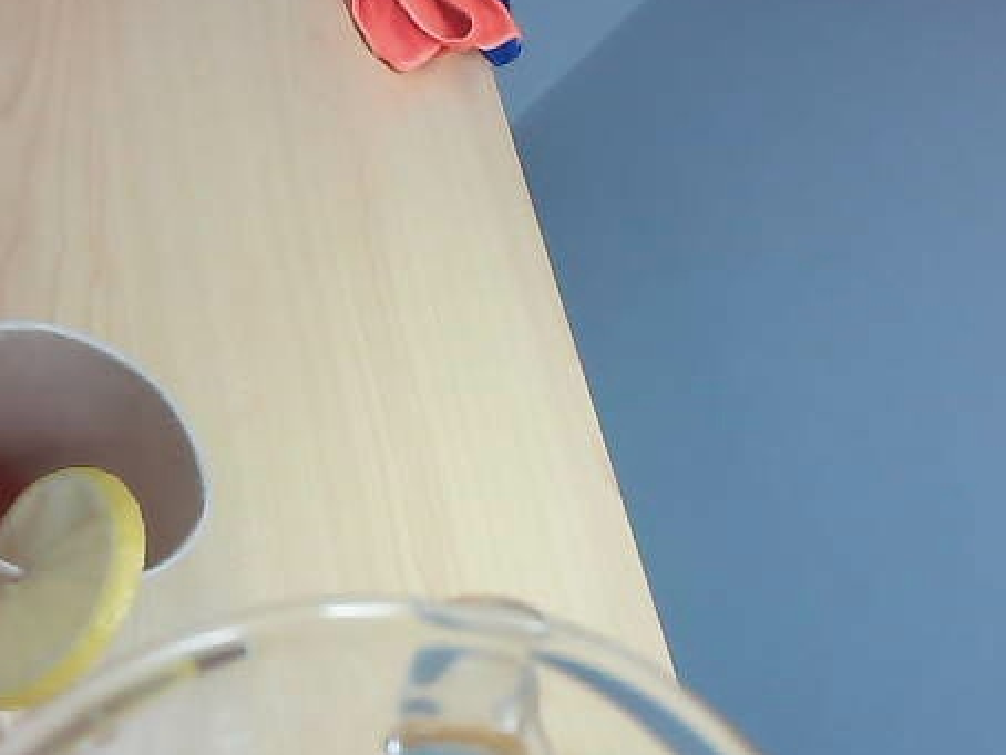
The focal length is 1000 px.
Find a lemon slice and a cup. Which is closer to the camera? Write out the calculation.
Lemon slice: at (38, 629), depth ≈ 22.0 cm
Cup: at (18, 401), depth ≈ 27.8 cm
Compare the depths: 22.0 < 27.8
Answer: lemon slice
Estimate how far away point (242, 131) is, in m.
0.52
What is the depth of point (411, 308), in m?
0.57
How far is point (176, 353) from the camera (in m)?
0.42
